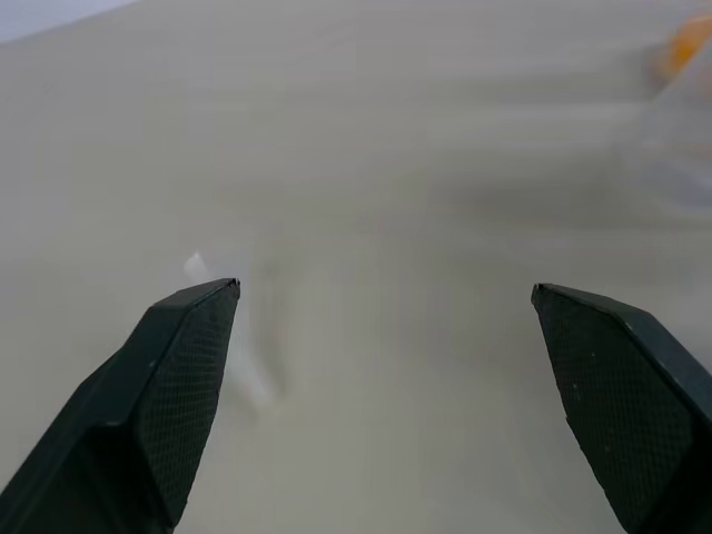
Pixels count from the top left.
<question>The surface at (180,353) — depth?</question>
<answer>Maybe 6.9 centimetres.</answer>
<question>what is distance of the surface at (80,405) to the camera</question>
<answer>5.8 centimetres.</answer>
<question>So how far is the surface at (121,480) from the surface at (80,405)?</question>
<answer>Around 1.2 centimetres, point to point.</answer>
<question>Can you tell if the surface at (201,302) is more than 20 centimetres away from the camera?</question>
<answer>No</answer>
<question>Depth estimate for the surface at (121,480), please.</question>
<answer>6.0 centimetres or so.</answer>
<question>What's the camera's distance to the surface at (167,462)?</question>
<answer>6.5 centimetres, roughly.</answer>
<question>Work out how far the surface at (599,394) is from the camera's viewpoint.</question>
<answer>Somewhere near 7.6 centimetres.</answer>
